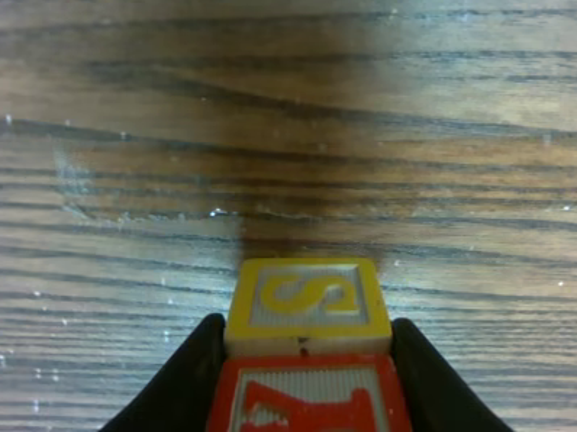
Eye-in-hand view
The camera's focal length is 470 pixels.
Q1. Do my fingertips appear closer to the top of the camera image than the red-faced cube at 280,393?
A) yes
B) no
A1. A) yes

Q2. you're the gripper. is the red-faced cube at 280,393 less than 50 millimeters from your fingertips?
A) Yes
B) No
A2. A) Yes

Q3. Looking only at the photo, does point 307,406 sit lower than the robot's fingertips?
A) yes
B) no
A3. A) yes

